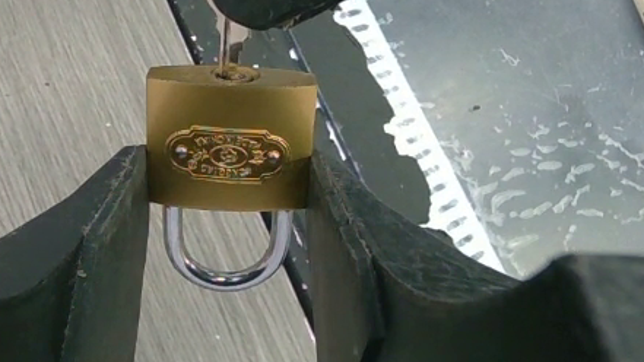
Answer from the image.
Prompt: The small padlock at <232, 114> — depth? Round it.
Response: approx. 5 inches

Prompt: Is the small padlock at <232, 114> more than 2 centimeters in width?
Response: yes

